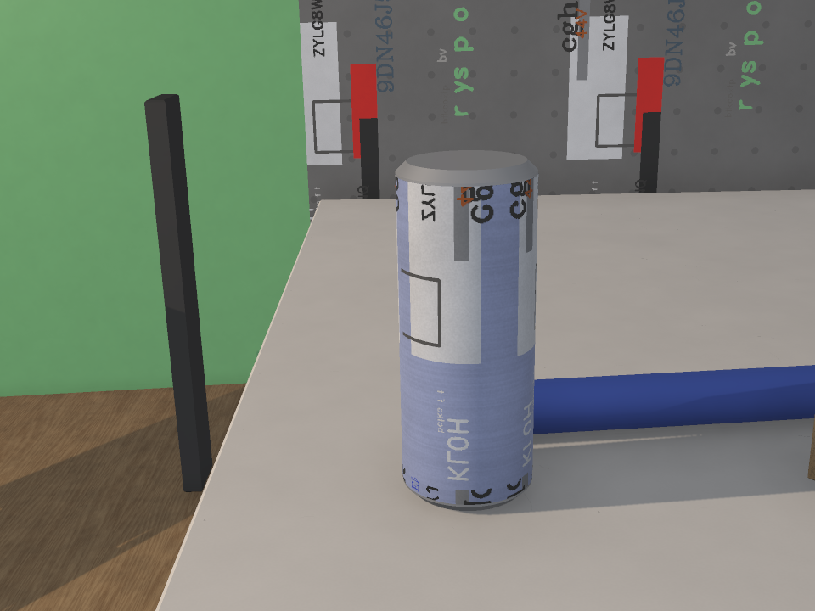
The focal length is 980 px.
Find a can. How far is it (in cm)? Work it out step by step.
Location: (467, 325)
Edge pixels: (466, 150), (466, 510)
Apparent size = 510 - 150 = 360 px
Actual size ~ 13.8 cm
Distance = focal length * actual size / apparent size = 980 * 13.8 / 360 = 37.6 cm
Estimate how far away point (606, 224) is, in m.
0.839
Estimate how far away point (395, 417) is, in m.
0.468
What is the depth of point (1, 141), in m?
2.706
